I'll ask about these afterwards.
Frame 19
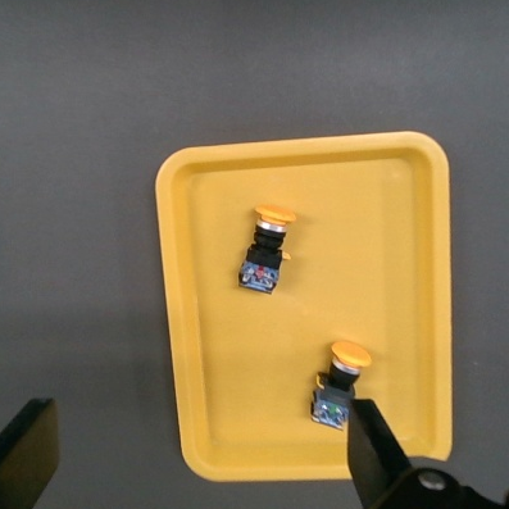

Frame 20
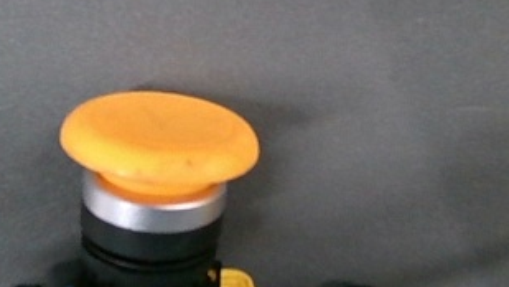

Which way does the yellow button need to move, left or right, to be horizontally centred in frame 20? Right.
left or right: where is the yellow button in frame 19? Right.
